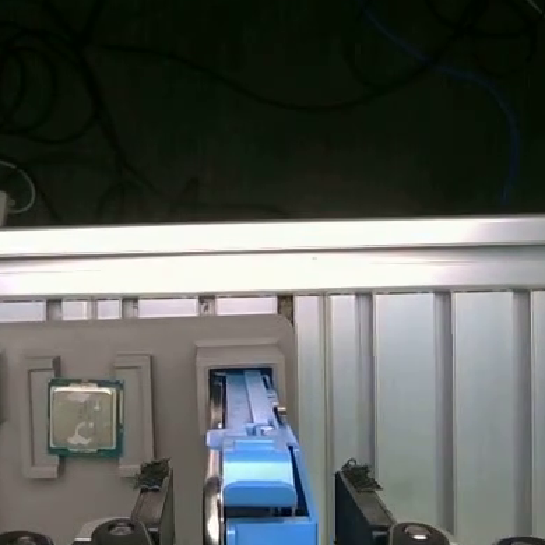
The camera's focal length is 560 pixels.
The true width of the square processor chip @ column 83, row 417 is 0.036 m.
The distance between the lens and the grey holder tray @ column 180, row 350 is 0.276 m.
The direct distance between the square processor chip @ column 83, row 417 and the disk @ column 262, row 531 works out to 0.158 m.
